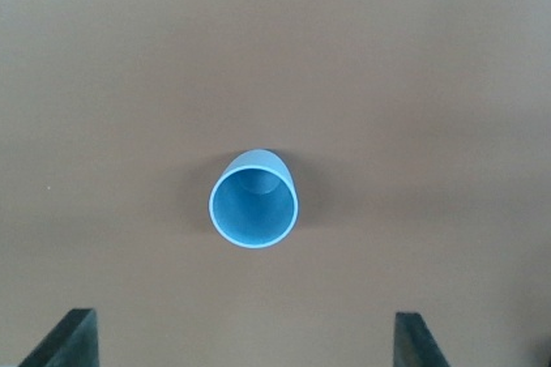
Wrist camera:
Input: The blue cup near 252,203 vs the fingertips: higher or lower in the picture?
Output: higher
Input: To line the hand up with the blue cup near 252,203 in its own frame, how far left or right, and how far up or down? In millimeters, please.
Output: left by 19, down by 49
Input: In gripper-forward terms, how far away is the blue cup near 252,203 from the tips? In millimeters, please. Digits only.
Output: 367
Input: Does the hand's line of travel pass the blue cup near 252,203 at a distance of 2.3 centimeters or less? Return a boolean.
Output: false
